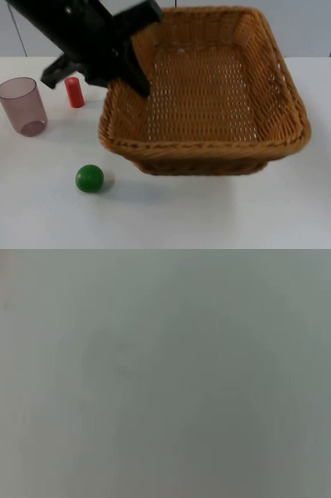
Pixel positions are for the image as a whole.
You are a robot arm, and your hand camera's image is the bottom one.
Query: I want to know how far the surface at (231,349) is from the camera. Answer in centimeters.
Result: about 40.2 cm
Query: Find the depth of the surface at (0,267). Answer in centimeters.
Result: about 39.6 cm
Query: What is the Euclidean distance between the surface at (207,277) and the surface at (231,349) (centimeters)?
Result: about 4.2 cm
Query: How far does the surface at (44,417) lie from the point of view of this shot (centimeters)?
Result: about 37.5 cm
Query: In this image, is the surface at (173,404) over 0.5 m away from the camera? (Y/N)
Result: N
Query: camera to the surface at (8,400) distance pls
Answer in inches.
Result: about 14.8 in
